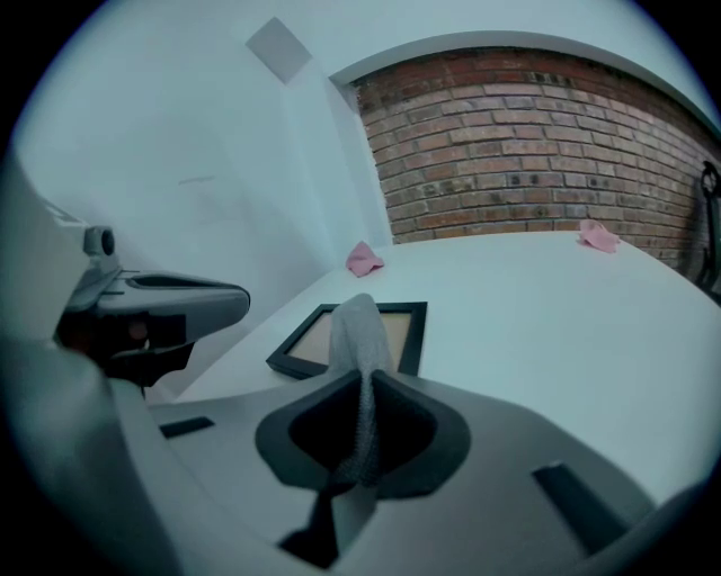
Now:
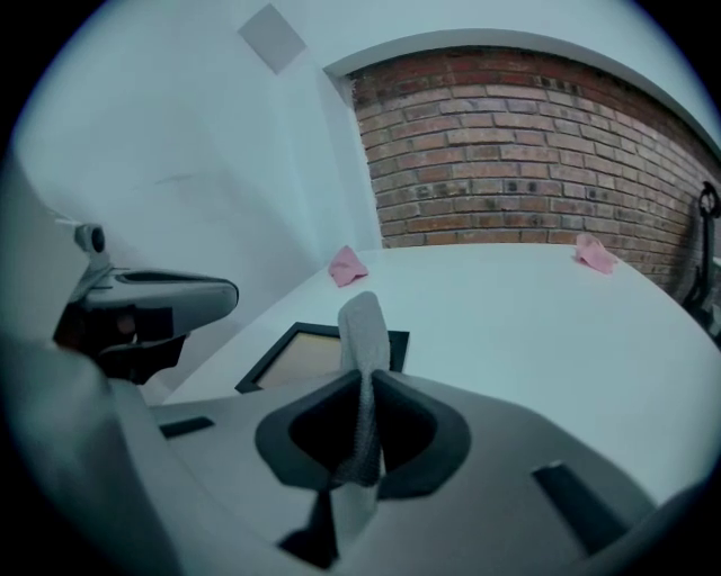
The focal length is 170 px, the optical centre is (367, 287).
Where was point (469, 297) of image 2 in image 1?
[480, 277]
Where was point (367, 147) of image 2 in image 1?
[375, 150]
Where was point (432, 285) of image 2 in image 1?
[445, 270]
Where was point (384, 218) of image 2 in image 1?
[394, 217]
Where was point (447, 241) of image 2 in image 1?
[456, 236]
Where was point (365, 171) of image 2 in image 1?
[374, 173]
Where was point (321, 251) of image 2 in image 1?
[335, 250]
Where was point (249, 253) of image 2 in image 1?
[269, 251]
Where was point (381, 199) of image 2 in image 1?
[390, 199]
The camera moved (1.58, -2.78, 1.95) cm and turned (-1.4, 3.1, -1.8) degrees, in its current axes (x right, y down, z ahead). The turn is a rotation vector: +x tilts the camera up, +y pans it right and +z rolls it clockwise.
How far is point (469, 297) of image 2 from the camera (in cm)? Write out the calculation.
Match in image 1: (480, 277)
Lens distortion: too large to triangulate
Estimated depth ≈ 20.9 cm
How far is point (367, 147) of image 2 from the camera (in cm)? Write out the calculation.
Match in image 1: (375, 150)
Lens distortion: too large to triangulate
Estimated depth ≈ 53.1 cm
